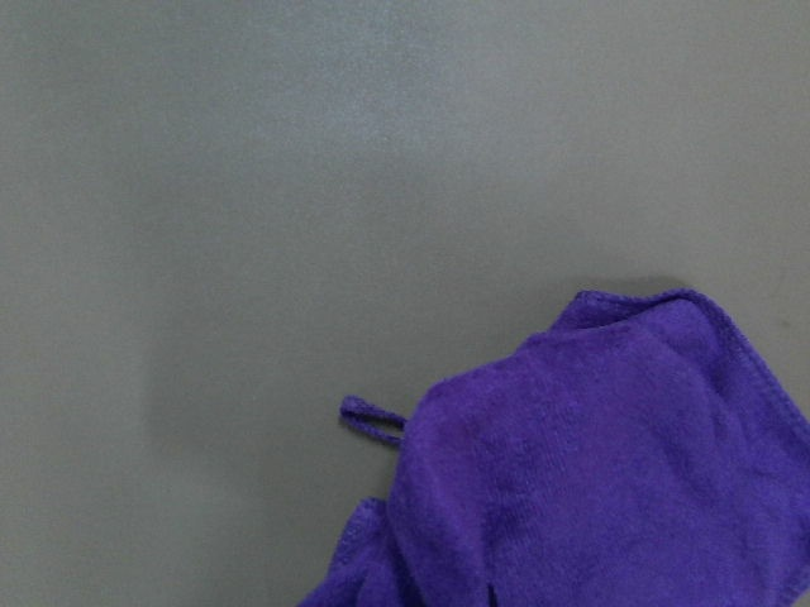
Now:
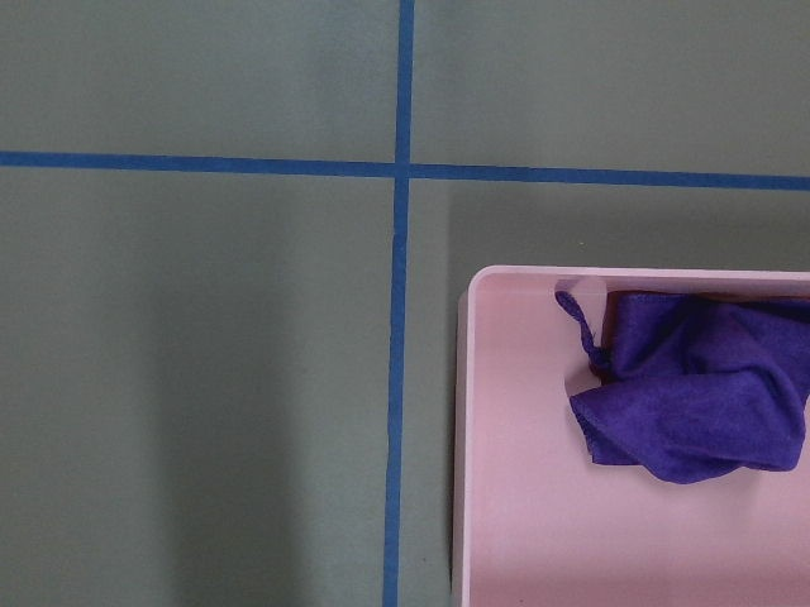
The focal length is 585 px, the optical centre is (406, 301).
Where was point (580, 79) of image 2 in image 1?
out of view
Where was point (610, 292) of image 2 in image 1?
out of view
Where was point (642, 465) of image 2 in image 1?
out of view
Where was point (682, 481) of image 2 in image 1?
out of view
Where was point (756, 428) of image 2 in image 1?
out of view
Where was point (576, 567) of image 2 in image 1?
out of view
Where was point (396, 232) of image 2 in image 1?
out of view
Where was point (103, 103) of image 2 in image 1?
out of view
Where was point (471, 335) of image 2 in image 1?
out of view
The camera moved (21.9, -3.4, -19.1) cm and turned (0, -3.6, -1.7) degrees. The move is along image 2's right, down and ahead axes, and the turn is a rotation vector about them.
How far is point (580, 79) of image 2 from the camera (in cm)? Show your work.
Match in image 1: out of view, so can't triangulate
Estimated depth ≈ 40.5 cm
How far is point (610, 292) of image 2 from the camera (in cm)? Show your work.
Match in image 1: out of view, so can't triangulate
Estimated depth ≈ 40.0 cm
